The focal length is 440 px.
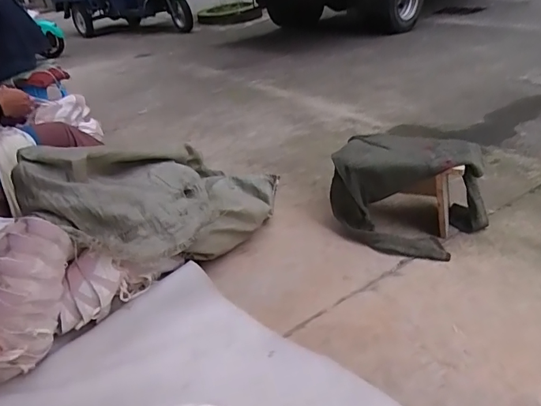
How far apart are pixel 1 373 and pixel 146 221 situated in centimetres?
43.8

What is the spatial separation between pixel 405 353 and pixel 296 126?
1.379 m

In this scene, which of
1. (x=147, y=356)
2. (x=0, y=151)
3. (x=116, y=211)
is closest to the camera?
(x=147, y=356)

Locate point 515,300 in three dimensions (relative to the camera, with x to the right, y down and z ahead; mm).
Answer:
(580, 231, 1043)

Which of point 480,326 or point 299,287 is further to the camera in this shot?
point 299,287

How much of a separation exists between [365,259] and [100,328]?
706 millimetres

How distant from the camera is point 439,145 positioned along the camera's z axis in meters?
1.252

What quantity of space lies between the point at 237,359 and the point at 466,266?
2.111 feet

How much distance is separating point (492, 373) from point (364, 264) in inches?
16.35

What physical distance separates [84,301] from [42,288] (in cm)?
11.5

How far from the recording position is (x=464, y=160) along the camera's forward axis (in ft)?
3.750

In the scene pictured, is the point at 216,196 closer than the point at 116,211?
No

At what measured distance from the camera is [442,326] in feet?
3.238

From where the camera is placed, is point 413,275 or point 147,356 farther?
point 413,275

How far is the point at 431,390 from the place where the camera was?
2.779ft

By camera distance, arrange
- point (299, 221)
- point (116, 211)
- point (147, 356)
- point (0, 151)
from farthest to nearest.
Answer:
point (299, 221), point (0, 151), point (116, 211), point (147, 356)

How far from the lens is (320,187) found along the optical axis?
1.614 meters

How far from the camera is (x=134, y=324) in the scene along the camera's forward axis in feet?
3.477

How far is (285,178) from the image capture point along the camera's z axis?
1688 millimetres

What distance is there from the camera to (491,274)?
1122 mm

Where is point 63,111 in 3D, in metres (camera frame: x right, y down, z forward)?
(-0.658, -0.290, 1.402)

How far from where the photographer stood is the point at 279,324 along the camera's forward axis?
105.1 centimetres

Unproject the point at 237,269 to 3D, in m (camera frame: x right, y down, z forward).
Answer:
(-0.094, 0.188, 1.248)
